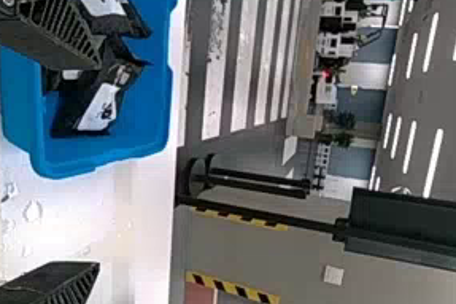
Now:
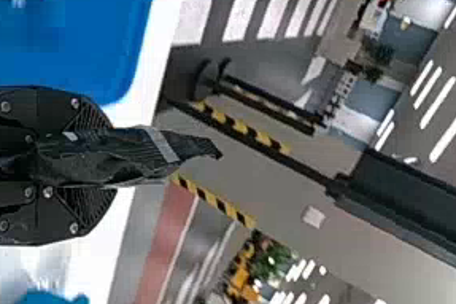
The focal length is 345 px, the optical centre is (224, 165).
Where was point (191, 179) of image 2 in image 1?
[205, 273]
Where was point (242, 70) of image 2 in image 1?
[226, 163]
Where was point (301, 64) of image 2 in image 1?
[276, 147]
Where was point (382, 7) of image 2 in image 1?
[329, 82]
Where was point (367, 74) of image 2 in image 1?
[338, 140]
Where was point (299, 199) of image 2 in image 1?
[313, 259]
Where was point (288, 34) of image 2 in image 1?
[256, 122]
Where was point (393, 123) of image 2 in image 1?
[378, 177]
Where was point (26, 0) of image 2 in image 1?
hidden
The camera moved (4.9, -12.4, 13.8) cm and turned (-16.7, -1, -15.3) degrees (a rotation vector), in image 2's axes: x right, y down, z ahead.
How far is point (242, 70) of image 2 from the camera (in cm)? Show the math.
Same point in image 1: (226, 163)
Lens distortion: small
Without the rotation = (226, 163) rotated by (16.7, 1, 15.3) degrees = (247, 62)
Parallax in y = 62 - 70 = -8 px, too small to triangulate
Estimated depth: about 318.9 cm
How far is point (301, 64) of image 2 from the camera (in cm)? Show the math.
Same point in image 1: (276, 147)
Lens distortion: small
Without the rotation = (276, 147) rotated by (16.7, 1, 15.3) degrees = (302, 59)
Parallax in y = 59 - 64 = -5 px, too small to triangulate
Estimated depth: about 553.2 cm
